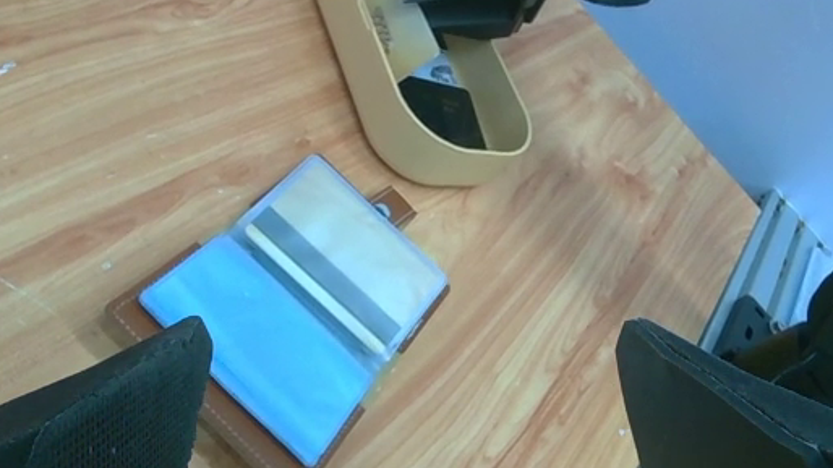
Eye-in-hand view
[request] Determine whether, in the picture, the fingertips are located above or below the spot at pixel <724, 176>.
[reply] Below.
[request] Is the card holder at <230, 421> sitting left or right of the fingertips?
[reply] left
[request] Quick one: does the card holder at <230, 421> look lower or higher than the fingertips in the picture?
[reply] Lower.
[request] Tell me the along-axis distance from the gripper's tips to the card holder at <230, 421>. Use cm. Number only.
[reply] 3.4
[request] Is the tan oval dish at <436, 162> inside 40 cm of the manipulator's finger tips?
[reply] Yep.
